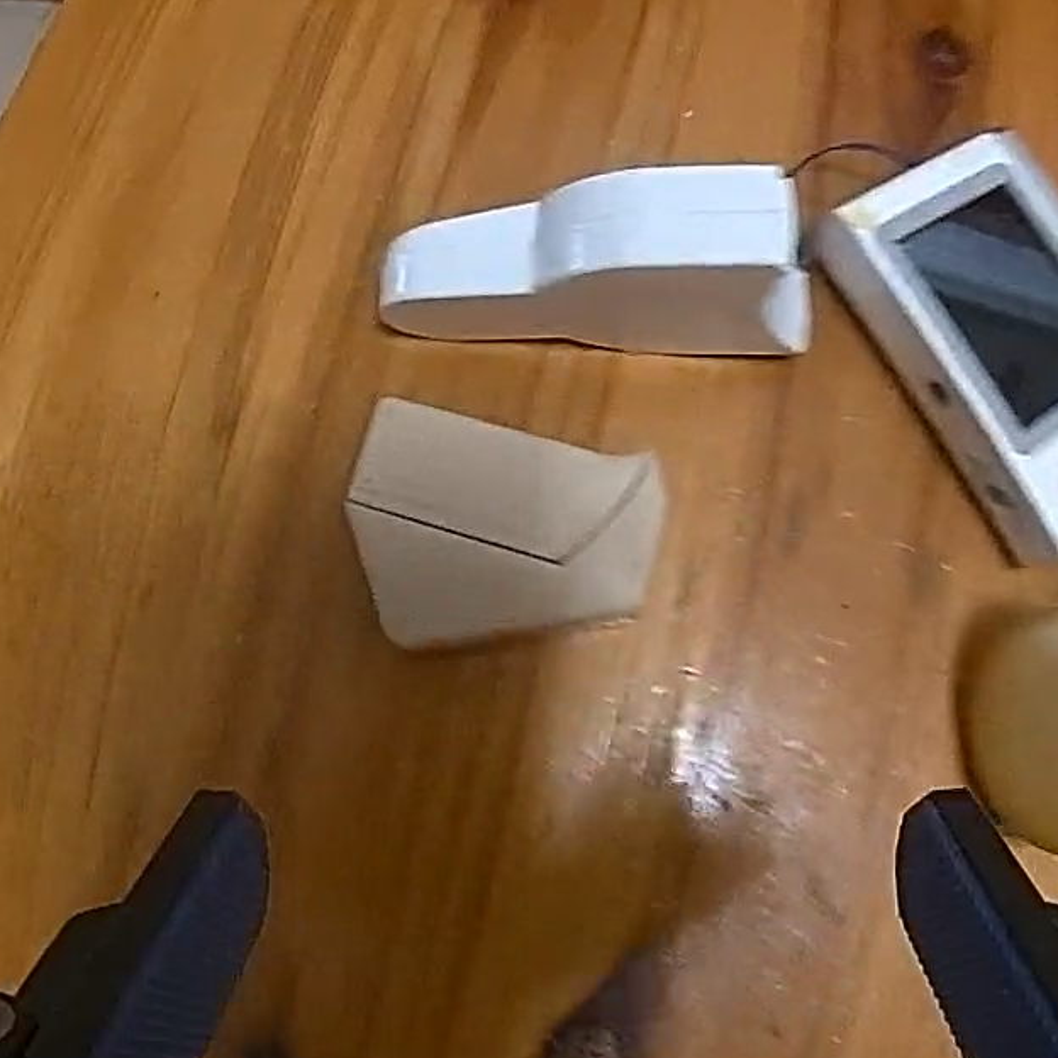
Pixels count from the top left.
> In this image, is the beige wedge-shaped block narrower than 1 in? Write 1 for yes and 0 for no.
0
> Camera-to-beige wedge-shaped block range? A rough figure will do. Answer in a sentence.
The z-distance from the camera to the beige wedge-shaped block is 8 in.
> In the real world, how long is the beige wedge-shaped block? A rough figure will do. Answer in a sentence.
The actual length of the beige wedge-shaped block is close to 2 in.
